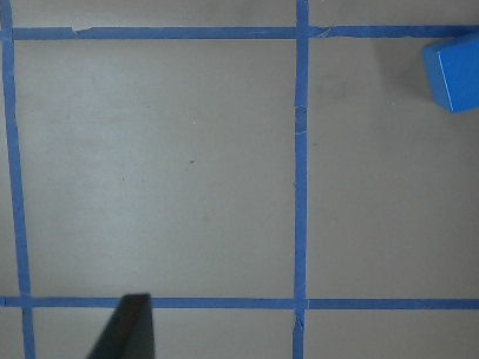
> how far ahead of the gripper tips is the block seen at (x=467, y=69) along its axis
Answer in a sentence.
The gripper's remaining advance to be level with the block seen at (x=467, y=69) is 25.2 centimetres.
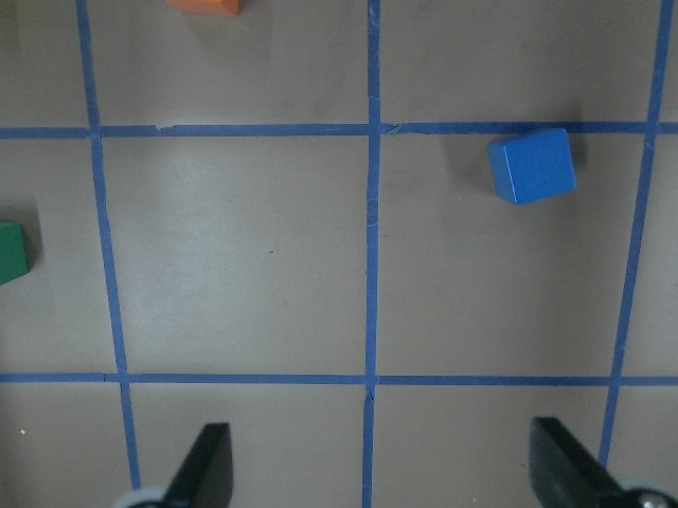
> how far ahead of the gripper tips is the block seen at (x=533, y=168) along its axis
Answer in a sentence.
The gripper's remaining advance to be level with the block seen at (x=533, y=168) is 23.4 centimetres.
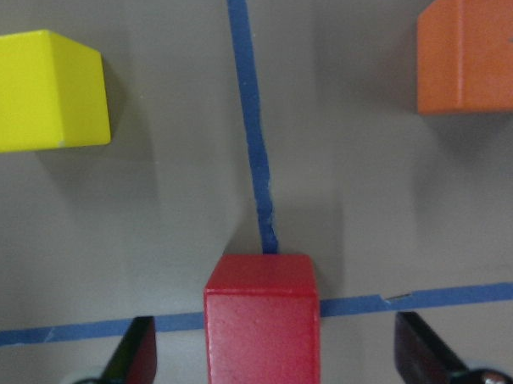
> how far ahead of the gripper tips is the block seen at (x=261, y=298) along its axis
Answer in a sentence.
The gripper's remaining advance to be level with the block seen at (x=261, y=298) is 0.7 centimetres.
